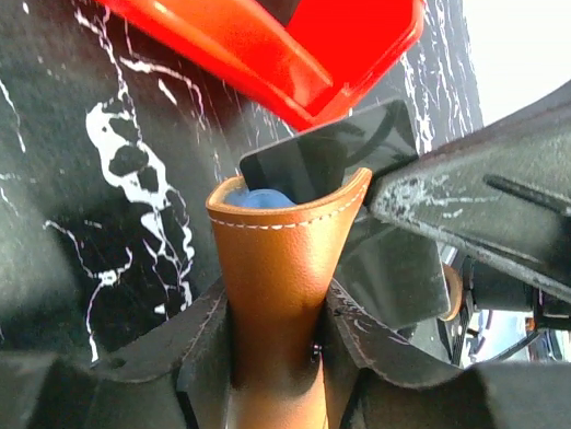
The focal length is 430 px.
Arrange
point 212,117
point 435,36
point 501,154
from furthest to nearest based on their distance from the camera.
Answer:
point 435,36, point 212,117, point 501,154

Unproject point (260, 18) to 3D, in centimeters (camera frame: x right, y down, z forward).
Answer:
(-0.9, -7.0, 15.5)

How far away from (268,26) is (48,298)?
120 mm

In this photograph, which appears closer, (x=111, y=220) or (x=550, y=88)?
(x=111, y=220)

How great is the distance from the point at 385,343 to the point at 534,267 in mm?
79

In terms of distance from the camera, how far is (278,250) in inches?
4.26

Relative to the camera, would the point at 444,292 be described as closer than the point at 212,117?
Yes

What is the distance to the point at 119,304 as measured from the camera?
15.1 centimetres

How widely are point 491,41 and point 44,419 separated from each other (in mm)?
714

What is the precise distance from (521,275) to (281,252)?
8.2 cm

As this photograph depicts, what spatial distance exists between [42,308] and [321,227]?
9.1 centimetres

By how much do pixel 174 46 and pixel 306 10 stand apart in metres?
0.098

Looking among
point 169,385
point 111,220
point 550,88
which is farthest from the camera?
point 550,88

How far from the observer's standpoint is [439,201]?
0.445ft

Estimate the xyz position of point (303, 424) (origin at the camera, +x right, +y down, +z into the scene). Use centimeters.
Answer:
(0.6, 6.9, 13.8)

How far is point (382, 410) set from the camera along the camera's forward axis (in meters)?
0.062

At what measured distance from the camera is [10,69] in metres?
0.128

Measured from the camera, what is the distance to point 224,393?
0.128 m

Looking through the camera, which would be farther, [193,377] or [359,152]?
[359,152]

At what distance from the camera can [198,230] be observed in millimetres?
182

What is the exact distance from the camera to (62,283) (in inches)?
5.32

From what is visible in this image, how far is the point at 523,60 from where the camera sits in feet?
2.006

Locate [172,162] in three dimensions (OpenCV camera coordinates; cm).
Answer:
(-4.6, -2.1, 17.4)
